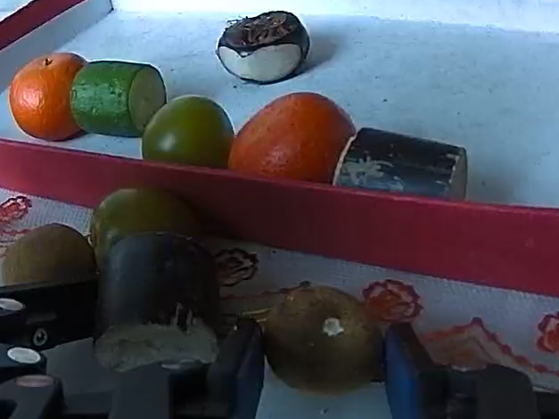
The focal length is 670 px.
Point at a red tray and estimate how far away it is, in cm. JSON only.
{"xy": [508, 61], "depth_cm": 30.0}
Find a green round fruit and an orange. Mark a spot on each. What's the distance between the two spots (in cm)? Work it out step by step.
Green round fruit: at (131, 210), depth: about 19.5 cm
Orange: at (300, 135), depth: about 20.5 cm
Offset in the image plane: about 5.6 cm
Depth offset = 20.5 - 19.5 = 1.0 cm
Distance = sqrt(offset in the image plane^2 + depth offset^2) = sqrt(5.6^2 + 1.0^2) = 5.7 cm
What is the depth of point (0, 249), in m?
0.231
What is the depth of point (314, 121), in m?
0.207
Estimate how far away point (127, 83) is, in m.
0.266
